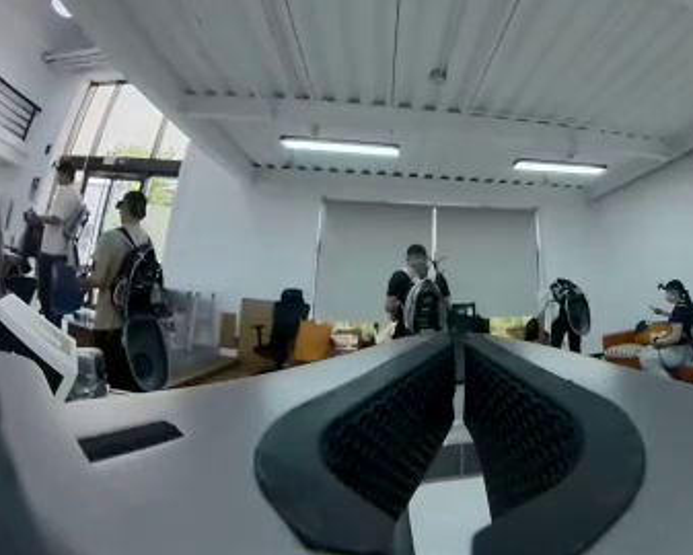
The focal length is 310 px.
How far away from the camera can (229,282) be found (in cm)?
475.6

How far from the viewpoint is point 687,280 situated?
2171 millimetres

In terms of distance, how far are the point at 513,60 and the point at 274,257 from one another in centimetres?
397.8

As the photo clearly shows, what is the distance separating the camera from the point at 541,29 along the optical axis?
1.252 metres

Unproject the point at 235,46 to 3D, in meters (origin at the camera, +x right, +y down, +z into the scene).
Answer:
(-0.987, -1.653, 2.048)

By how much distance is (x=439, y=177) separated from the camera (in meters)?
4.265

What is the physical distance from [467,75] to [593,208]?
375.8 cm

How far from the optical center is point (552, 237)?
4.068m

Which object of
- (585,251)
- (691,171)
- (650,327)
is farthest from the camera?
(585,251)

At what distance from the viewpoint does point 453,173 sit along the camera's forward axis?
402.3 centimetres

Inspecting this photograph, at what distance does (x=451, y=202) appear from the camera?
4327 millimetres

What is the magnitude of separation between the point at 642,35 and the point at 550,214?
3.418 m

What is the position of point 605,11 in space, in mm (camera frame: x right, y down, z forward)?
(1420, -1516, 923)

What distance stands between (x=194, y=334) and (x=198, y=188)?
2.127 meters

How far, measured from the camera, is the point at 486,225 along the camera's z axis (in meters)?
4.402

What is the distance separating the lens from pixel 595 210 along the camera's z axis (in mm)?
3810

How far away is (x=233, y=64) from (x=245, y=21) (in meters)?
0.573

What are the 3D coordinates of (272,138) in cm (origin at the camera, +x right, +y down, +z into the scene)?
(-97.5, -160.6, 367.2)

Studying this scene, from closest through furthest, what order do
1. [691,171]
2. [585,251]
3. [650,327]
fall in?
[691,171] < [650,327] < [585,251]

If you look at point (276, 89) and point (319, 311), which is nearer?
point (276, 89)

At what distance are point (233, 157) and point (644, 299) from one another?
579.6 cm
